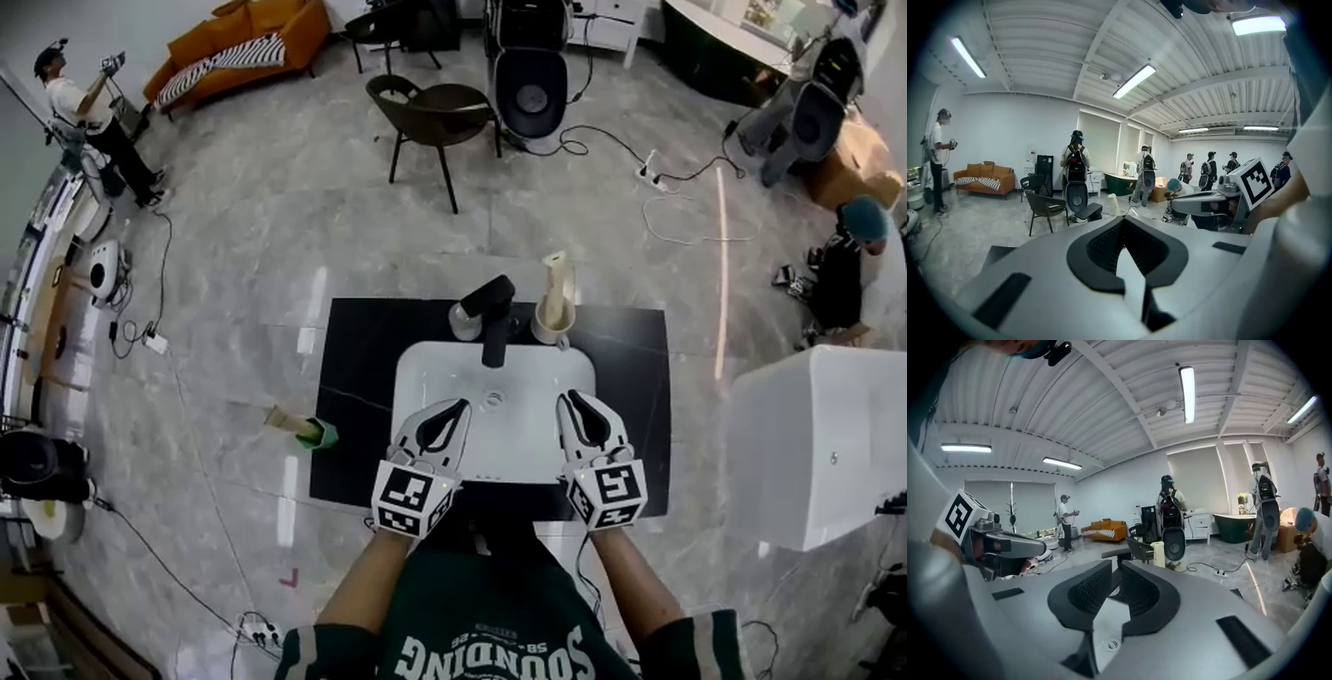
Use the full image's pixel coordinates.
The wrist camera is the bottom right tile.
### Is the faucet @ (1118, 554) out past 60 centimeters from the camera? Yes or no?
No.

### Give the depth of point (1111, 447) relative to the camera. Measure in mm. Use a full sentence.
Point (1111, 447) lies at roughly 2602 millimeters from the camera.

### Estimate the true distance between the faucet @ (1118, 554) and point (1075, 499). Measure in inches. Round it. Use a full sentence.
The faucet @ (1118, 554) and point (1075, 499) are 182 inches apart.

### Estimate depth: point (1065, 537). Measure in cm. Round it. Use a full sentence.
In camera coordinates, point (1065, 537) has a depth of 269 centimeters.

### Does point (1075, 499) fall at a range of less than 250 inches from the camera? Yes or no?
Yes.

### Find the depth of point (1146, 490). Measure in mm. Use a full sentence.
From the viewpoint of this photo, point (1146, 490) is 2954 millimeters away.

